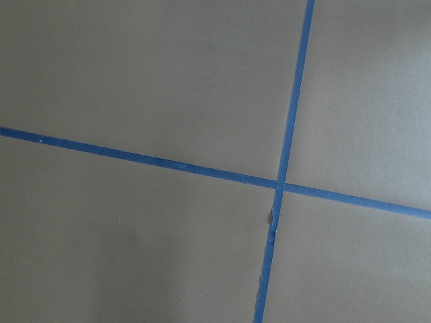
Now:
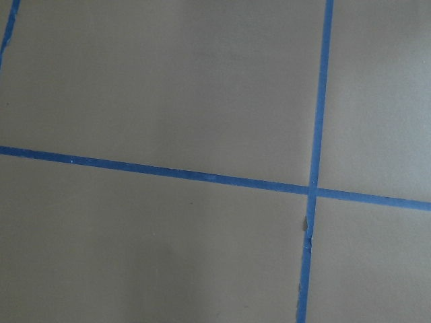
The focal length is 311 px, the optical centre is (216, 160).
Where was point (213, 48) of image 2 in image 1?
[192, 37]
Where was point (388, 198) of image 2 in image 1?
[352, 196]
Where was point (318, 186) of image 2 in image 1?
[285, 181]
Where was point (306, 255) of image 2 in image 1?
[269, 247]
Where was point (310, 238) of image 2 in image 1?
[274, 231]
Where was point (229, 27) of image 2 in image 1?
[210, 18]
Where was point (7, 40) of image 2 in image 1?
out of view
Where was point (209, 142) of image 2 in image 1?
[182, 131]
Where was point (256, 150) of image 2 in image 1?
[228, 142]
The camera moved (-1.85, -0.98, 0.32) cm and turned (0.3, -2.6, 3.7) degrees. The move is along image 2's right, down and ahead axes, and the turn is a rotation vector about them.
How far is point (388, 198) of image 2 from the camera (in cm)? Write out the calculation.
Same point in image 1: (352, 196)
Lens distortion: small
Corrected for the turn = (352, 196) rotated by (-0.3, 2.6, -3.7) degrees = (371, 189)
Shift in x = 371 - 388 = -17 px
Pixels from centre = 371 - 216 = 155 px
Depth = (focal length * move right - pixels from centre * move ahead) / shift = (311 * (-1.85) - 155 * 0.32) / (-17) = (-575.35 - 49.6) / (-17) = -624.95 / (-17) = 36.8 cm
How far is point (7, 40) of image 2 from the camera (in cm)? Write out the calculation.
Same point in image 1: out of view, so can't triangulate
Estimated depth: about 39.4 cm
